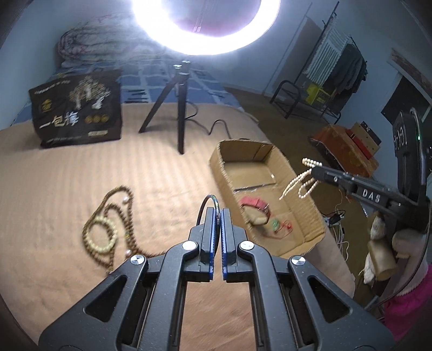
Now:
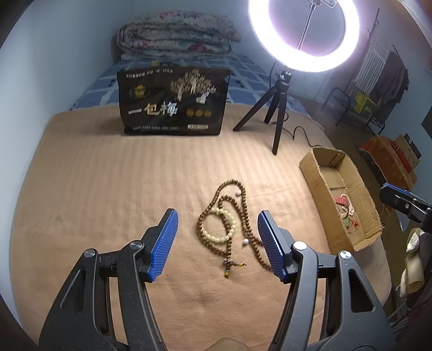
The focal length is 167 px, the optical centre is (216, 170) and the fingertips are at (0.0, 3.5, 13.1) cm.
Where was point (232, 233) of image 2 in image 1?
[113, 244]
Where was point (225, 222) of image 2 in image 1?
[109, 232]
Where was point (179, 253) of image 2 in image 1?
[70, 262]
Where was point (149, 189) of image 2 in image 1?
[51, 200]
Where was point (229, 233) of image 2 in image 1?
[110, 243]
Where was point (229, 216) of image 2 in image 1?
[111, 225]
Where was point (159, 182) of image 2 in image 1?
[59, 192]
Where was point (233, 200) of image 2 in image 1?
[118, 208]
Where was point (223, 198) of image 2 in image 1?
[109, 206]
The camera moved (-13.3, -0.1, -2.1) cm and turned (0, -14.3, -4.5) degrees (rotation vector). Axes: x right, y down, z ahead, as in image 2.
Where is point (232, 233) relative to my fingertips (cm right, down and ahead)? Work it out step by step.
Same point in image 1: (113, 244)
Lens distortion: too large to triangulate
Estimated depth ≈ 24.5 cm
Right of the camera ≈ 2.5 cm
Down from the camera ≈ 9.8 cm
From the fingertips = (right, down, depth) − fingertips = (2.5, 9.8, 24.5) − (0.0, 3.5, 13.1) = (2.5, 6.3, 11.4) cm
Between the fingers? no
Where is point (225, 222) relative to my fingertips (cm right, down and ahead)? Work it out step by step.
Same point in image 1: (109, 232)
Lens distortion: too large to triangulate
Estimated depth ≈ 26.3 cm
Right of the camera ≈ 1.5 cm
Down from the camera ≈ 8.6 cm
From the fingertips = (right, down, depth) − fingertips = (1.5, 8.6, 26.3) − (0.0, 3.5, 13.1) = (1.5, 5.1, 13.2) cm
Between the fingers? no
